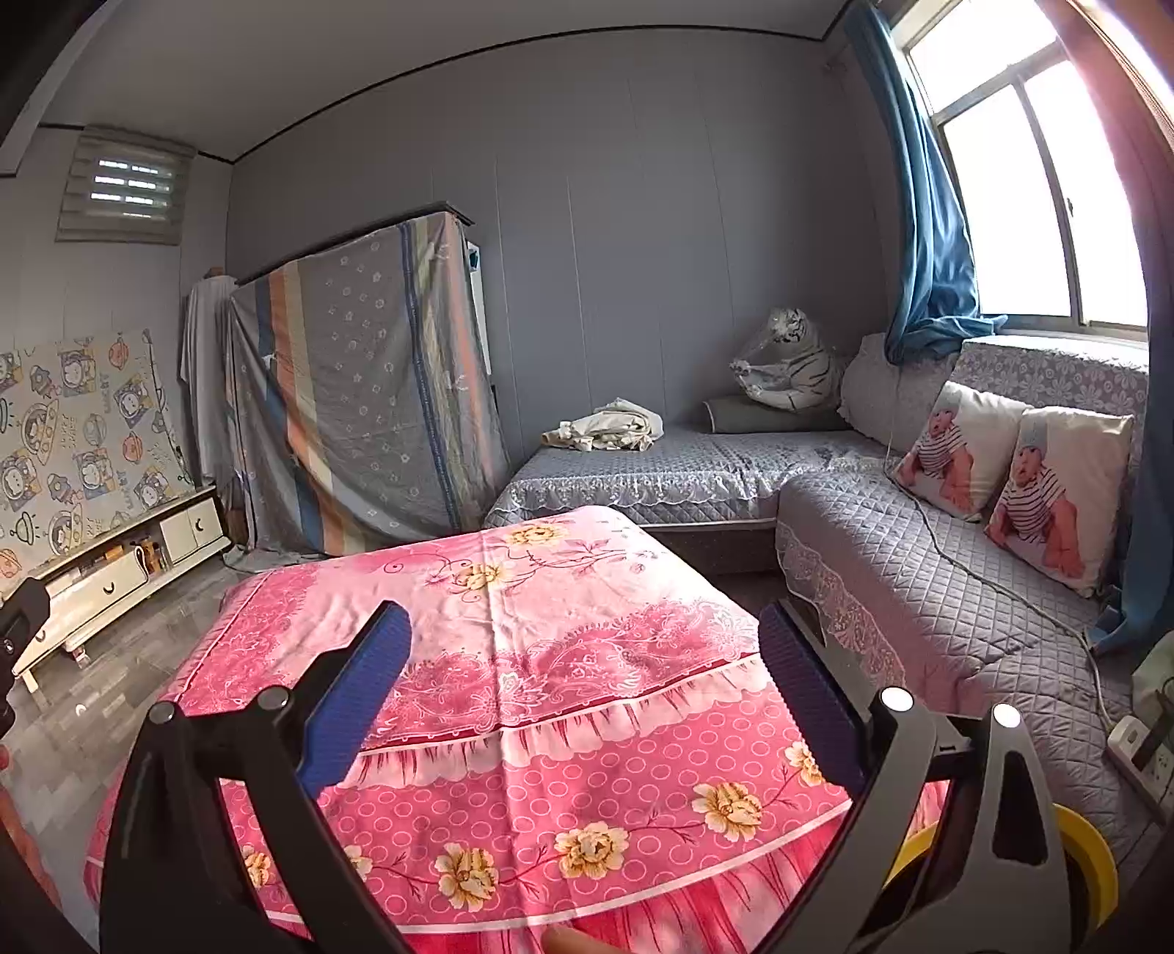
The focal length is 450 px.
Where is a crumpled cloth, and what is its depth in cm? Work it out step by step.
Location: (608, 425)
Endpoints: (557, 425), (662, 424)
Span in the image = √((662 - 557)² + (425 - 424)²) = 105 px
Actual span ≈ 47.0 cm
Distance from the camera = focal length · actual span / span in the image = 450 · 47.0 / 105 = 201.4 cm
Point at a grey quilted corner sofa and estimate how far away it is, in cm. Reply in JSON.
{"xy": [916, 579], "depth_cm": 65.2}
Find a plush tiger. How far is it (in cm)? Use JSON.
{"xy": [793, 366], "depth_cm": 199.0}
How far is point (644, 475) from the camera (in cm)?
149.6
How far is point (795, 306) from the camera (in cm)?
212.7
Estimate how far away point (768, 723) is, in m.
0.294
